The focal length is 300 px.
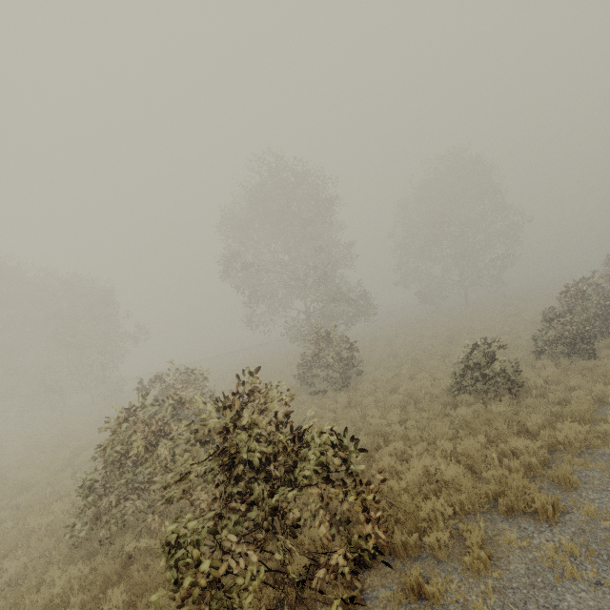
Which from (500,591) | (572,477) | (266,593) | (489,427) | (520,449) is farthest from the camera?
(489,427)

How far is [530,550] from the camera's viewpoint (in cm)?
493

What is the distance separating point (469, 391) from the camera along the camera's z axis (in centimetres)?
1095

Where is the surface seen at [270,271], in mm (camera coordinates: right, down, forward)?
(-3090, -3006, 27094)

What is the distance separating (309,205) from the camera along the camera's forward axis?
25625mm

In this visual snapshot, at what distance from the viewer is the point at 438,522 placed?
5492mm

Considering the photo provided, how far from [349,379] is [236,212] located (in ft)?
62.0

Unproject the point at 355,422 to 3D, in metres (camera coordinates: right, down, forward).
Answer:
(1.88, 4.34, 11.24)

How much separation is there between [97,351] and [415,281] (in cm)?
3452

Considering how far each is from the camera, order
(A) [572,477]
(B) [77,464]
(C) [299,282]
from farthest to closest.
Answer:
(C) [299,282] → (B) [77,464] → (A) [572,477]

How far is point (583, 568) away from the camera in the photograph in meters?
4.46

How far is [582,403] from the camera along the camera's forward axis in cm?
836

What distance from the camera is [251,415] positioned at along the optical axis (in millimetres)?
4750

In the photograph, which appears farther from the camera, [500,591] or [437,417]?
[437,417]

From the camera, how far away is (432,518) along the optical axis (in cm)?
560

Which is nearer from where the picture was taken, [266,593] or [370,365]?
[266,593]

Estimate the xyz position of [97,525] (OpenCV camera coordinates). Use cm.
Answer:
(-536, 571, 789)

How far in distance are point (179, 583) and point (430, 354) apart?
17277mm

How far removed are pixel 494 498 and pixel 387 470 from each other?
2.29 metres

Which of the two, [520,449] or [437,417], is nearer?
[520,449]

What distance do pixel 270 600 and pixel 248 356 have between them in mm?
31644
